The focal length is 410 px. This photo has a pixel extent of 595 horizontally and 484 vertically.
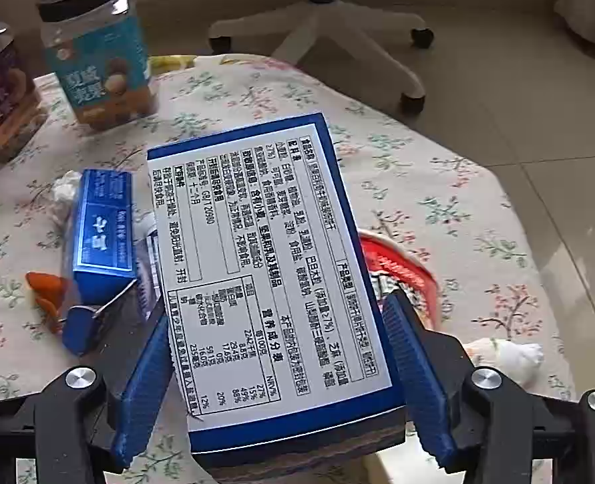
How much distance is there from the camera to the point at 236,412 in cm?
9.5

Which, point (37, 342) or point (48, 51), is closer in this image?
point (37, 342)

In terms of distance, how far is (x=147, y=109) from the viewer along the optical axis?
15.55 inches

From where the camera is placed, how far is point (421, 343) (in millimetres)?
92

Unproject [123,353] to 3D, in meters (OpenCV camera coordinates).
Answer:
(-0.040, 0.026, 0.087)

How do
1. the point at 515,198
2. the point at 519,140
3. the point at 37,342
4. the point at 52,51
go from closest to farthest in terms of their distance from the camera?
the point at 37,342 → the point at 52,51 → the point at 515,198 → the point at 519,140

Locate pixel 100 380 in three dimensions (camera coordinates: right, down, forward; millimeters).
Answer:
(-40, 29, 75)

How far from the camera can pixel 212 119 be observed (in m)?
0.380

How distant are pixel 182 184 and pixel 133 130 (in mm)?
314

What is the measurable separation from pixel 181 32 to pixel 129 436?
121.7 centimetres

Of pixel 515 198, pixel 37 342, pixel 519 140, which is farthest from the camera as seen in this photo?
pixel 519 140

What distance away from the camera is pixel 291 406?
95 millimetres

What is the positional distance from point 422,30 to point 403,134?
68.3 centimetres

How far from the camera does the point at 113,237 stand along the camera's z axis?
0.248 m

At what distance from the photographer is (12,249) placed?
1.007 feet

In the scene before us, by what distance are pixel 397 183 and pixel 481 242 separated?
8.7 cm

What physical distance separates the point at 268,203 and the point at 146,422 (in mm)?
65

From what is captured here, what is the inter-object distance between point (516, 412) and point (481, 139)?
79.1cm

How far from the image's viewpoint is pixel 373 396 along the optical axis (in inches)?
3.81

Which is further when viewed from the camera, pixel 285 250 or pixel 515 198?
pixel 515 198

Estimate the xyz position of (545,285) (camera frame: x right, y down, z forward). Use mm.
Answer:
(387, 77, 559)

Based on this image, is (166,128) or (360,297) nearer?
(360,297)

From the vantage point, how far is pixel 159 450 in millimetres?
219
